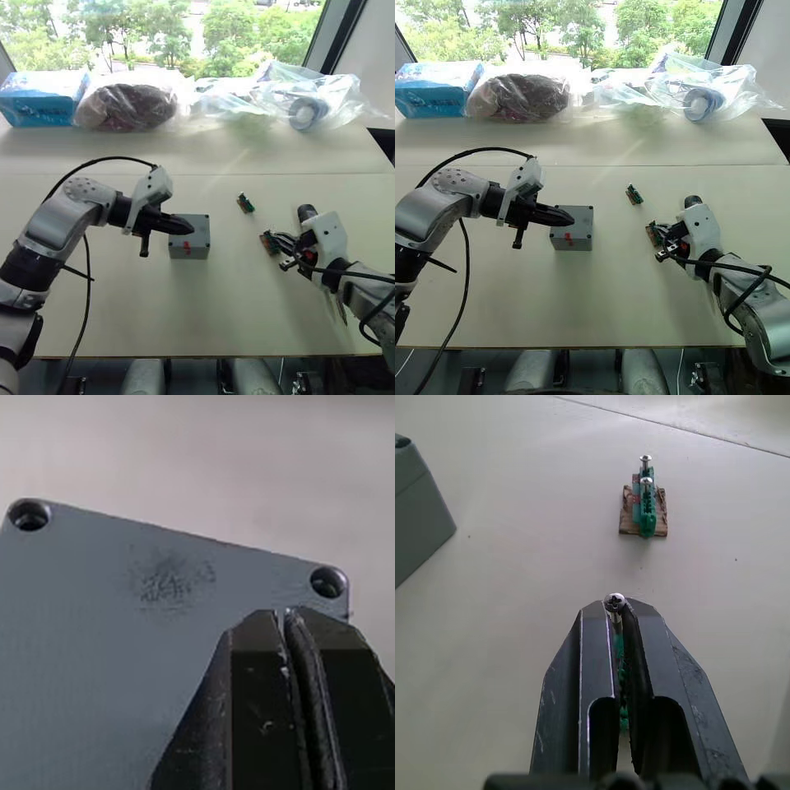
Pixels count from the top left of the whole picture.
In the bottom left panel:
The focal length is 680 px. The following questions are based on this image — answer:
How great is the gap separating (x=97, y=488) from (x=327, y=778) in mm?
165

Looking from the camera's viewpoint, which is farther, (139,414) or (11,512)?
(139,414)

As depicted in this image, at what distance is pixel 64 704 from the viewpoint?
117 millimetres

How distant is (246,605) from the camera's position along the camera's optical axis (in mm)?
132

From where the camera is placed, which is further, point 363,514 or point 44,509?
point 363,514

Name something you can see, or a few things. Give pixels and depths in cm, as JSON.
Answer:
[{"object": "flat grey lid", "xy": [97, 686], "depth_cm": 12.0}]

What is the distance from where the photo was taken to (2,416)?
0.732ft

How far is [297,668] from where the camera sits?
0.268 ft

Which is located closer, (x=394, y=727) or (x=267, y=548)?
(x=394, y=727)

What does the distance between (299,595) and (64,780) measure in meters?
0.054

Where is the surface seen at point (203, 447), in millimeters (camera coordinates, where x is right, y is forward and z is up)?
(2, 230, 49)

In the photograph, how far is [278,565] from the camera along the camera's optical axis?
0.132 m

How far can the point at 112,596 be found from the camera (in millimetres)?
129

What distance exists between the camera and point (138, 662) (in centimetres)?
12.3

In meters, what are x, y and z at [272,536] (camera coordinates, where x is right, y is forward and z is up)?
(0.024, 0.215, 0.018)

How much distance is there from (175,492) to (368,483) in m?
0.068

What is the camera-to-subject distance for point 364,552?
0.710ft

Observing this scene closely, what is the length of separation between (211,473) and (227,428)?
0.85 inches
